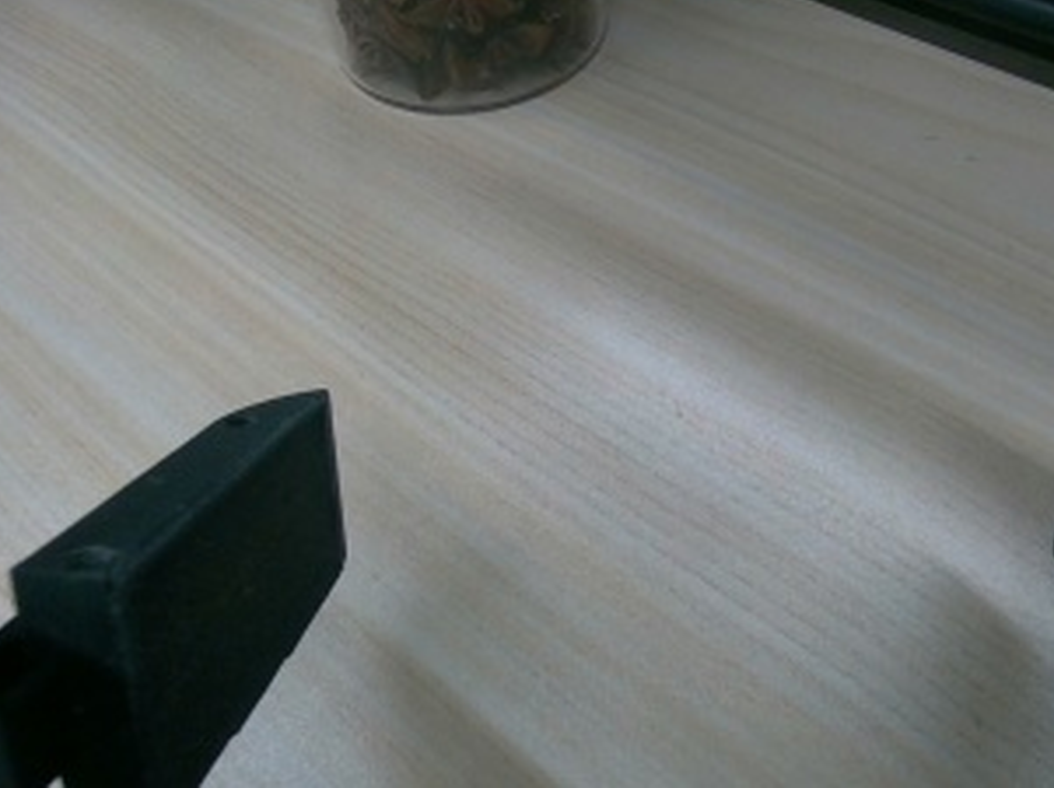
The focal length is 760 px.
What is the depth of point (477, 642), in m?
0.103
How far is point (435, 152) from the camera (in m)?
0.159
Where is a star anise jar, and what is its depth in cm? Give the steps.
Pixel: (467, 22)
Endpoints: (337, 29), (600, 29)
Size in pixels = 600 - 337 = 263 px
Actual size ~ 5.6 cm
Distance from the camera = focal length * actual size / size in pixels = 760 * 5.6 / 263 = 16.2 cm
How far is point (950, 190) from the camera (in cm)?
14.8
